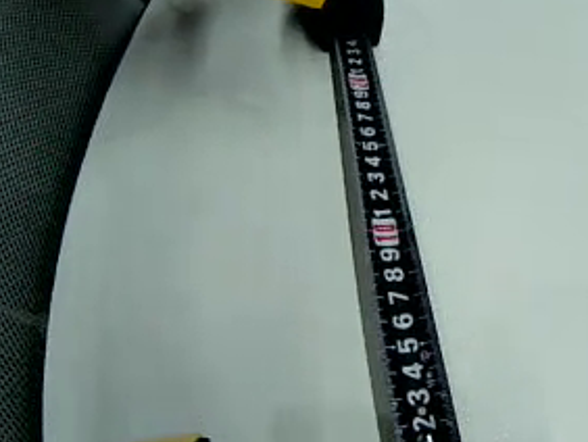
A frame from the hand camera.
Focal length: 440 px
> Which one's further back, the surface at 441,355 or the blade located at 393,249?
the blade located at 393,249
> How far does the surface at 468,280 lie from the point of view of this shot?
172 millimetres
> How much distance separates the camera from the surface at 413,420?
135 millimetres
> Not the pixel distance, the real one: how far is the surface at 441,355 from the surface at 74,313?
175 millimetres
